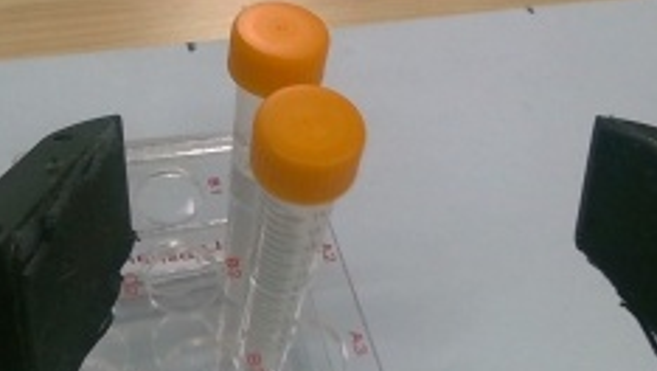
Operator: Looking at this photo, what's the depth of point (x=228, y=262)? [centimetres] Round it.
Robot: 15 cm
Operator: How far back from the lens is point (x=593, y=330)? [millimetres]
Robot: 237 mm
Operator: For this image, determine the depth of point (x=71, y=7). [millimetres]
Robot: 328 mm
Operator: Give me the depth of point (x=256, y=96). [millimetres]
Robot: 125 mm
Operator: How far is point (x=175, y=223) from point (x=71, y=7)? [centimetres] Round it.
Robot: 23 cm
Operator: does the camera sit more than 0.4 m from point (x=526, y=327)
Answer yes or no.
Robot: no
